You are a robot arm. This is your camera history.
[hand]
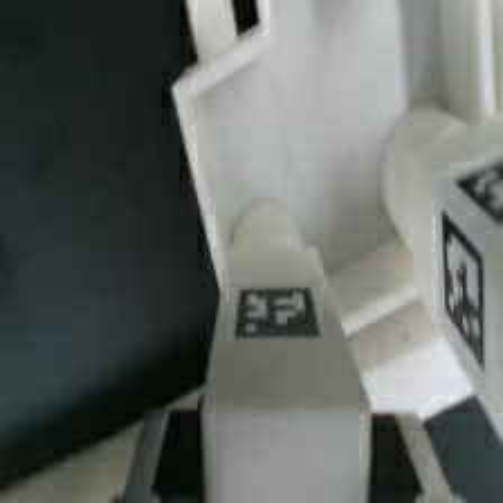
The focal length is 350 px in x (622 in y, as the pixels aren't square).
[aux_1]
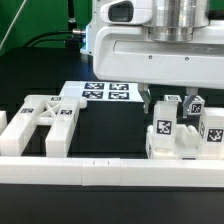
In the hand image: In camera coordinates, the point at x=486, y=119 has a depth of 0.125 m.
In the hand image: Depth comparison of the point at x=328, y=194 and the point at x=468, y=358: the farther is the point at x=328, y=194.
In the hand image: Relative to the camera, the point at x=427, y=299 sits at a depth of 0.126 m.
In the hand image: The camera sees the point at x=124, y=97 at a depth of 0.145 m.
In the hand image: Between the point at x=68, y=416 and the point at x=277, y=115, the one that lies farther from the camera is the point at x=68, y=416.
